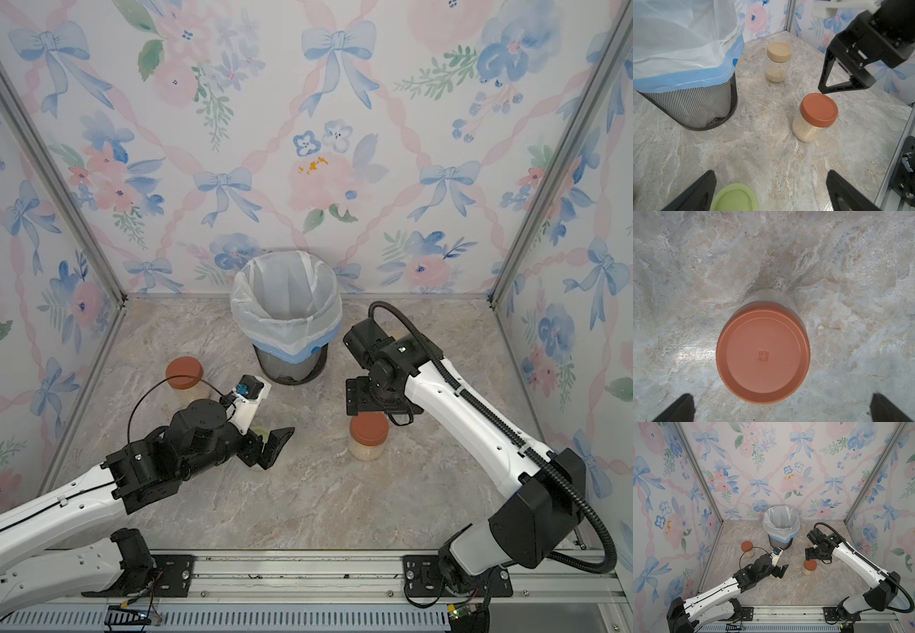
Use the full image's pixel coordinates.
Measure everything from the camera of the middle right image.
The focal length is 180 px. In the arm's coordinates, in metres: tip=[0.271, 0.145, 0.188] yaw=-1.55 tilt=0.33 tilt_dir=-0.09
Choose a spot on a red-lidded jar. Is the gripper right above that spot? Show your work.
Red-lidded jar: pixel (762, 351)
Spot straight below the gripper: (784, 355)
Error right in the image ≈ -0.017 m
Error up in the image ≈ 0.002 m
Image right, in the arm's axes = (cos(yaw), sin(yaw)) = (cos(-1.55), sin(-1.55)) = (0.021, -1.000)
Image up, in the arm's axes = (-sin(yaw), cos(yaw)) = (1.000, 0.021)
Move = error right × image right + error up × image up = -0.017 × (0.021, -1.000) + 0.002 × (1.000, 0.021) = (0.002, 0.017) m
Goal = tip + move = (0.271, 0.145) + (0.002, 0.017) = (0.273, 0.162) m
Length of the move = √(0.002² + 0.017²) = 0.017 m
Lined up (within 0.02 m)? 0.017 < 0.02, so yes
